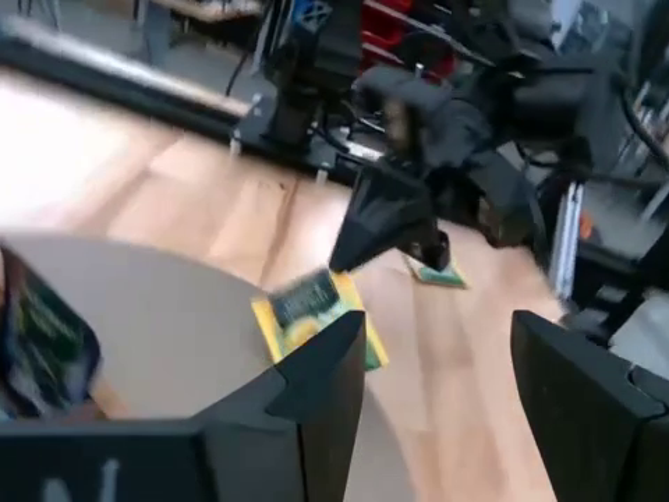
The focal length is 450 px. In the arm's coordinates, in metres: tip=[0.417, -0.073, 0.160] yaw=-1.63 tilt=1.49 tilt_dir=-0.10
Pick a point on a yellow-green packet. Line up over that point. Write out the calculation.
Yellow-green packet: pixel (294, 313)
Where the gripper would land: below the image
Offset right in the image ≈ -0.037 m
Offset up in the image ≈ 0.158 m
Image right, in the arm's axes = (cos(yaw), sin(yaw)) = (cos(-1.63), sin(-1.63)) = (-0.059, -0.998)
Image up, in the arm's axes = (-sin(yaw), cos(yaw)) = (0.998, -0.059)
Move = offset right * image right + offset up * image up = -0.037 * (-0.059, -0.998) + 0.158 * (0.998, -0.059) = (0.160, 0.028) m
Target = tip + move = (0.417, -0.073) + (0.160, 0.028) = (0.577, -0.045) m
Distance to move = sqrt(0.160^2 + 0.028^2) = 0.162 m
Already lined up (within 0.02 m)? 0.162 >= 0.02, so no
